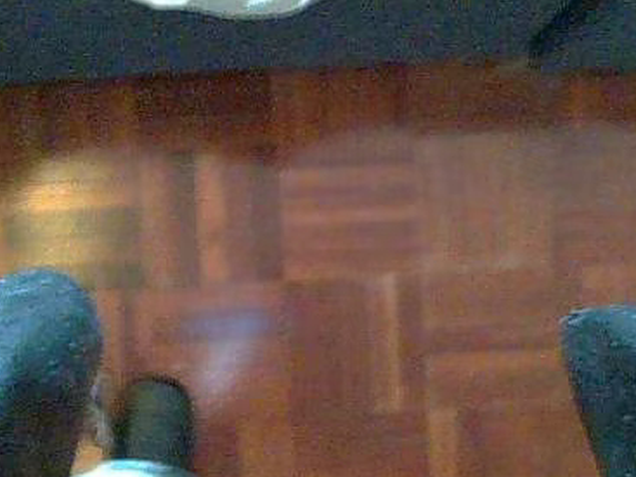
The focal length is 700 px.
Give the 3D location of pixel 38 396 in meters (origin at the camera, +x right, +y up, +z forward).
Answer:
(-0.030, -0.017, 0.074)

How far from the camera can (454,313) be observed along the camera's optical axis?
68.8cm

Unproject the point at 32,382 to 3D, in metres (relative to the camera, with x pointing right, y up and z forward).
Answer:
(-0.030, -0.015, 0.073)

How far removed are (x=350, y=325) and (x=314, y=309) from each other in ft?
0.127

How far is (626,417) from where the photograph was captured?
0.085 metres

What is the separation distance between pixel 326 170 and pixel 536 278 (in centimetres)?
23.4

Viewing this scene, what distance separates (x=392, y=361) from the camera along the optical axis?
0.682 m

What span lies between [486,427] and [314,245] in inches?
9.81

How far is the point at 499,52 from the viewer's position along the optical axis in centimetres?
68.3

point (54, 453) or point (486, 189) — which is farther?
point (486, 189)

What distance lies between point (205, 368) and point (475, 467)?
0.937 feet

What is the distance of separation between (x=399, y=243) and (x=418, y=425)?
0.181 metres

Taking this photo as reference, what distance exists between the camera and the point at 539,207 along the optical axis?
69.7 cm

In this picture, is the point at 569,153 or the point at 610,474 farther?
the point at 569,153

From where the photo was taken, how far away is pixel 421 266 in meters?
0.687

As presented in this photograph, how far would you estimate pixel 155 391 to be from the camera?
63.8cm

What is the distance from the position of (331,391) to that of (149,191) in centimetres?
25.9

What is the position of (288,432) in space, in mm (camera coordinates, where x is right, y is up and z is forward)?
(-29, -189, 671)

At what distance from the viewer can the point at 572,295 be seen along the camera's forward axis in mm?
698

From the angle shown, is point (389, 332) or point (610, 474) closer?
point (610, 474)

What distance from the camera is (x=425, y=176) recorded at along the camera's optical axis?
68.8cm
